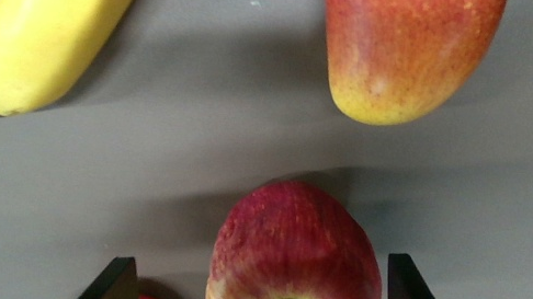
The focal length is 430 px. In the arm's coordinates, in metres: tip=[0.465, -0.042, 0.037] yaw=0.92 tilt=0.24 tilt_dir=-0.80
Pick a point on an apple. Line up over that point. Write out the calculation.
Apple: at (295, 289)
Going straight down, the gripper lands at: (265, 264)
Error right in the picture ~ 0.012 m
Error up in the picture ~ 0.001 m
Picture right, in the arm's axes = (cos(yaw), sin(yaw)) = (cos(0.92), sin(0.92)) = (0.606, 0.796)
Picture up, in the arm's axes = (-sin(yaw), cos(yaw)) = (-0.796, 0.606)
Move = error right * picture right + error up * picture up = 0.012 * (0.606, 0.796) + 0.001 * (-0.796, 0.606) = (0.006, 0.010) m
Goal = tip + move = (0.465, -0.042) + (0.006, 0.010) = (0.471, -0.032) m
Length of the move = sqrt(0.006**2 + 0.010**2) = 0.012 m
Lined up to begin with (within 0.02 m)? 0.012 < 0.02, so yes
